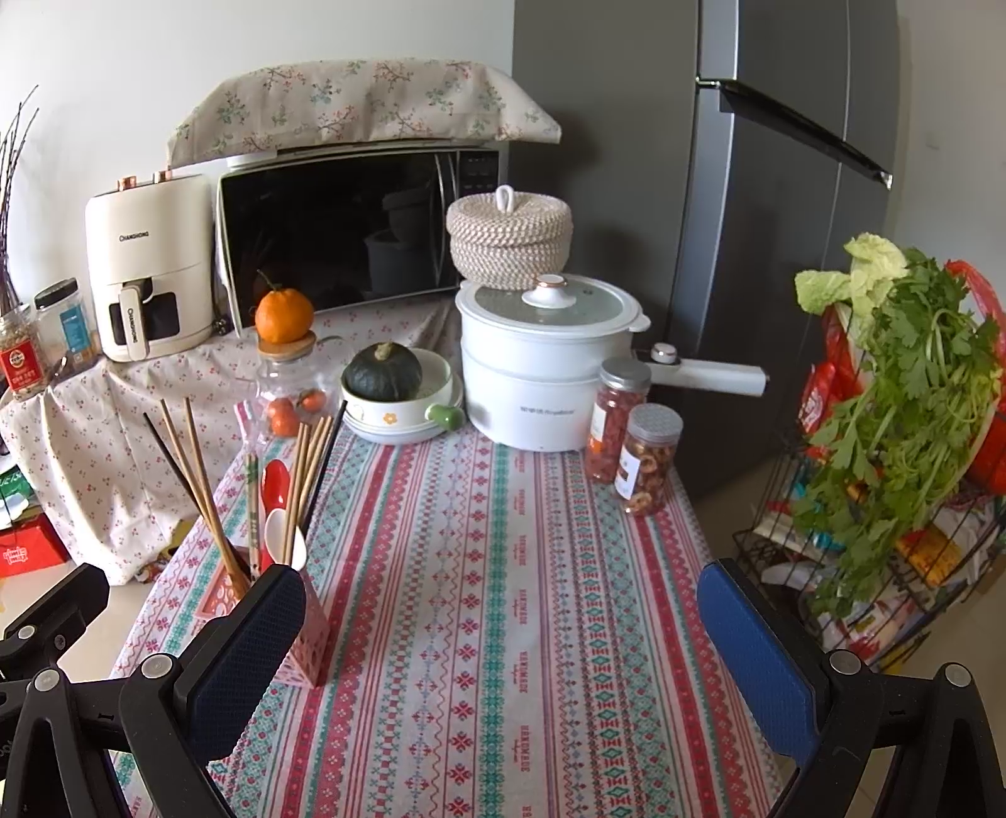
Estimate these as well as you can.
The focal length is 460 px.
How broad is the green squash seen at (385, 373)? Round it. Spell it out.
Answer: Eleven centimetres
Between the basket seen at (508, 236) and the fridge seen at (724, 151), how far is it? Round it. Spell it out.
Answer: Thirty-five centimetres
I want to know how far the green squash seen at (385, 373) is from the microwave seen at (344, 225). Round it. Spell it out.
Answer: Twenty-seven centimetres
